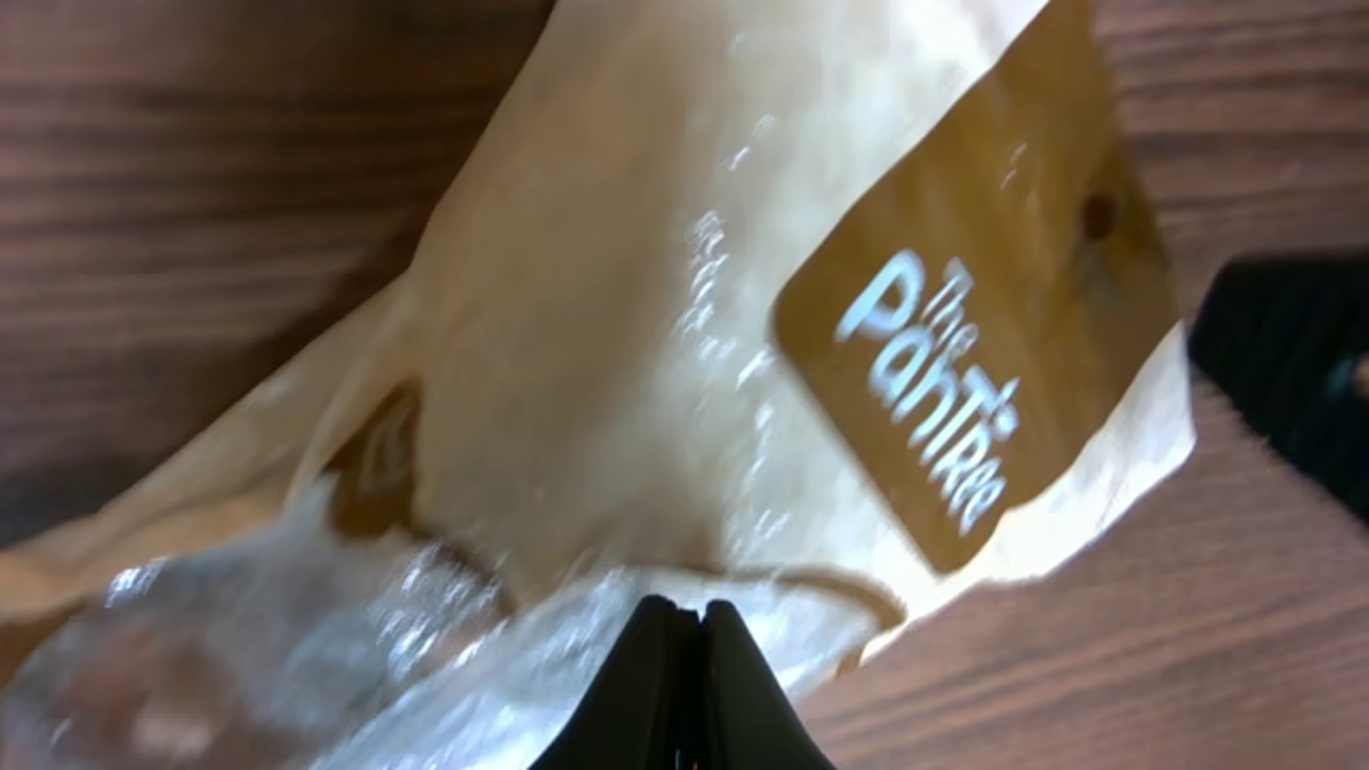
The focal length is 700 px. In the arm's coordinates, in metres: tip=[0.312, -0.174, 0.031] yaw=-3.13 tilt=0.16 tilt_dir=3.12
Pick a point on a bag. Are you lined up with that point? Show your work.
Bag: pixel (758, 366)
Where the gripper would land: (651, 493)
Offset right in the image ≈ 0.018 m
Offset up in the image ≈ 0.023 m
Image right, in the arm's axes = (cos(yaw), sin(yaw)) = (cos(-3.13), sin(-3.13)) = (-1.000, -0.012)
Image up, in the arm's axes = (-sin(yaw), cos(yaw)) = (0.012, -1.000)
Move = offset right * image right + offset up * image up = 0.018 * (-1.000, -0.012) + 0.023 * (0.012, -1.000) = (-0.018, -0.023) m
Target = tip + move = (0.312, -0.174) + (-0.018, -0.023) = (0.294, -0.197) m
Distance to move = sqrt((-0.018)^2 + (-0.023)^2) = 0.029 m
Lined up (within 0.02 m)? 0.029 >= 0.02, so no
